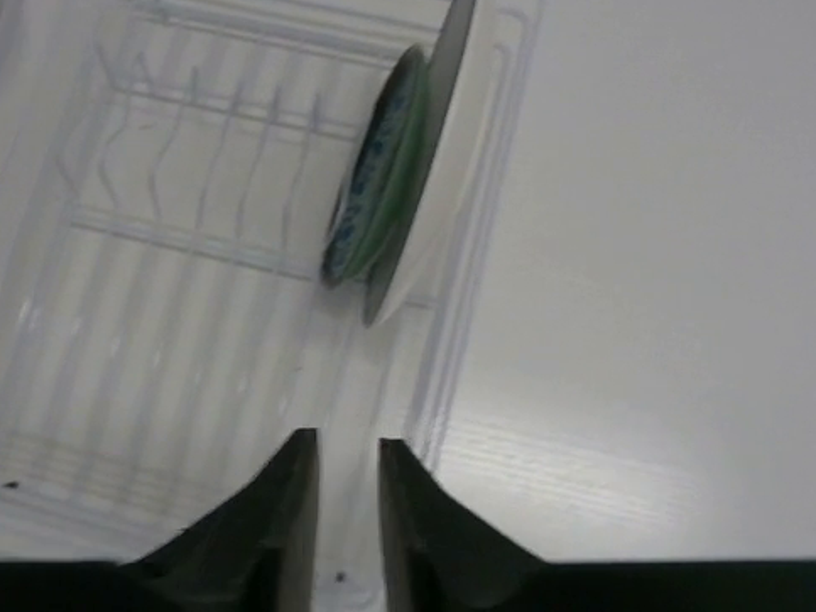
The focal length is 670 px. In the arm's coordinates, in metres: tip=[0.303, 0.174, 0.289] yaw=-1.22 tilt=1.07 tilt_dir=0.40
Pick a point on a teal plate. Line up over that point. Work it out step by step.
Teal plate: pixel (394, 173)
Spot straight below the gripper: (384, 483)
Offset right in the image ~ 0.012 m
Offset up in the image ~ 0.147 m
Image right, in the arm's axes = (cos(yaw), sin(yaw)) = (cos(-1.22), sin(-1.22)) = (0.344, -0.939)
Image up, in the arm's axes = (-sin(yaw), cos(yaw)) = (0.939, 0.344)
Move = offset right * image right + offset up * image up = 0.012 * (0.344, -0.939) + 0.147 * (0.939, 0.344) = (0.142, 0.039) m
New position = tip + move = (0.303, 0.174) + (0.142, 0.039) = (0.445, 0.213) m
Distance to move = sqrt(0.142**2 + 0.039**2) = 0.147 m
Lined up to begin with (within 0.02 m)? 0.147 >= 0.02, so no
